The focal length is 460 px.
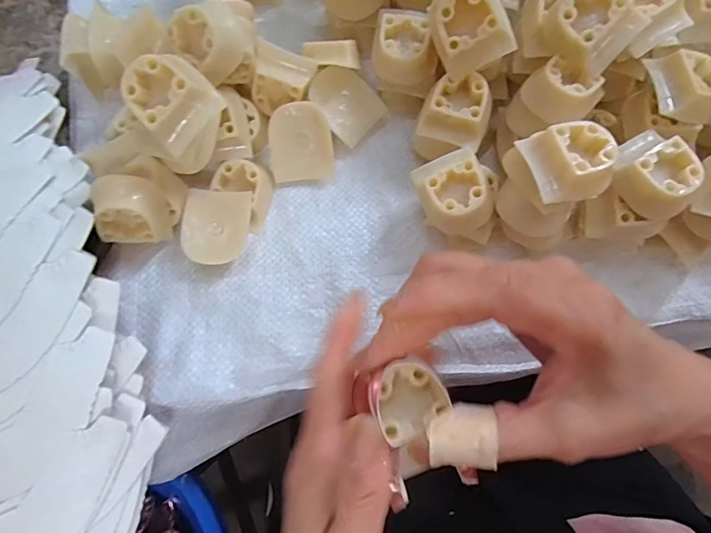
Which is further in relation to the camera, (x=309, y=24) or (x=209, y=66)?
(x=309, y=24)

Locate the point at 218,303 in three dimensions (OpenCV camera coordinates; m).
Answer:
(-0.082, 0.022, 0.274)

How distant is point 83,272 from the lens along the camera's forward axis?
0.24m

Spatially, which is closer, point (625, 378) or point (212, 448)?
point (625, 378)

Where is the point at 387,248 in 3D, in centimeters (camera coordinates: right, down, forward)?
(2.0, -1.1, 28.7)

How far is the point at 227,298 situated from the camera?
0.28 metres

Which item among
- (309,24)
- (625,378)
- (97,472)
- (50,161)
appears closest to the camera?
(625,378)

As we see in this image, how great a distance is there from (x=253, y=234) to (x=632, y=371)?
8.42 inches

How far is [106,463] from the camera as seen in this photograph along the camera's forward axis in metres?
0.23

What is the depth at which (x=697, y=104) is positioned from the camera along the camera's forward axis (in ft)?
0.80

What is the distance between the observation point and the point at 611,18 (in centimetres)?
23.7

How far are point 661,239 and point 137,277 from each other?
1.043 ft

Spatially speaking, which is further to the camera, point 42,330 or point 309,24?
point 309,24

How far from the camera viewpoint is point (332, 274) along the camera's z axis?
28.0 centimetres

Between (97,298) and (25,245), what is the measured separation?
1.74 inches

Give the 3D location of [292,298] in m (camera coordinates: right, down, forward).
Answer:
(-0.038, 0.019, 0.276)

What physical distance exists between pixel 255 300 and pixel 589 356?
185mm

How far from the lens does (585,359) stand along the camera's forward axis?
152 millimetres

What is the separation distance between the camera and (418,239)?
29.0 centimetres

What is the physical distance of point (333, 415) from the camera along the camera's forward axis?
0.615 feet

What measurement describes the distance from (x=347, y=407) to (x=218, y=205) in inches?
5.86

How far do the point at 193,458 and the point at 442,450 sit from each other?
184 millimetres

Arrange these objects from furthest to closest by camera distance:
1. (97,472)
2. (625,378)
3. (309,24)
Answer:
(309,24) > (97,472) > (625,378)
